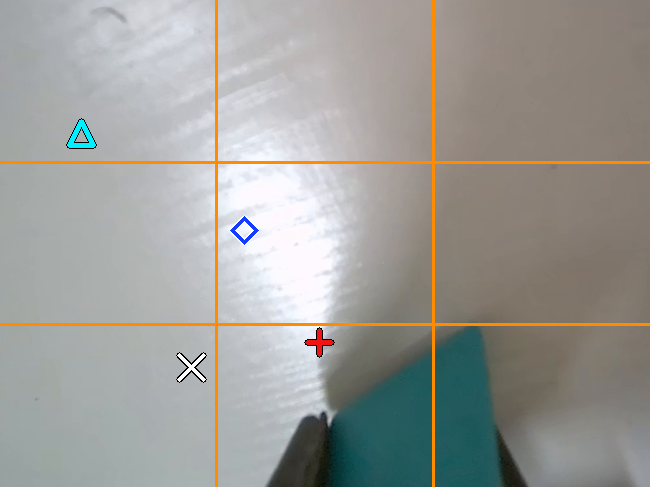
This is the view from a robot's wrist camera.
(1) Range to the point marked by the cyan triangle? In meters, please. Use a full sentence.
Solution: The point marked by the cyan triangle lies at roughly 0.081 metres from the camera.
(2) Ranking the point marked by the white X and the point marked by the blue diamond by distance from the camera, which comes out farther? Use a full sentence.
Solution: Of the point marked by the white X and the point marked by the blue diamond, the camera is farther from the point marked by the white X.
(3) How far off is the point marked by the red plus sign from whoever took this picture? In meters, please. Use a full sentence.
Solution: The picture puts the point marked by the red plus sign at a depth of 0.098 metres.
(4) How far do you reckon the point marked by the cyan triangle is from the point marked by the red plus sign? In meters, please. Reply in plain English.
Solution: Straight-line distance, the point marked by the cyan triangle to the point marked by the red plus sign: 0.057 metres.
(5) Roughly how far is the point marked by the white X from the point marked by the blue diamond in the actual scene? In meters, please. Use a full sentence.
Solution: The straight-line distance between the point marked by the white X and the point marked by the blue diamond is 0.041 metres.
